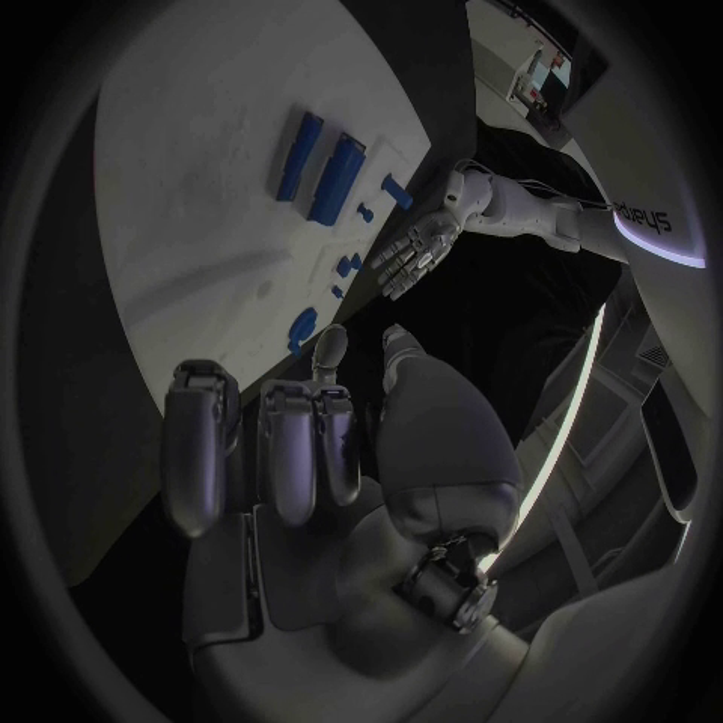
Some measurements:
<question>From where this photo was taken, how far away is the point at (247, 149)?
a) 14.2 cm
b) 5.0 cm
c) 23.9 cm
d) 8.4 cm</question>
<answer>d)</answer>
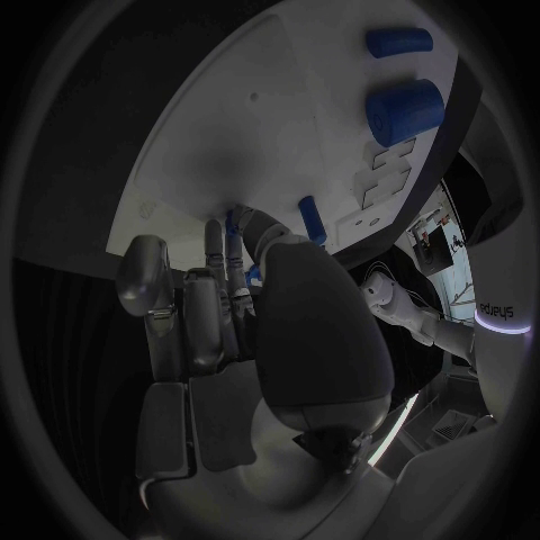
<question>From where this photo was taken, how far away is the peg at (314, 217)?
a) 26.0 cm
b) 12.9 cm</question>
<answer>b)</answer>
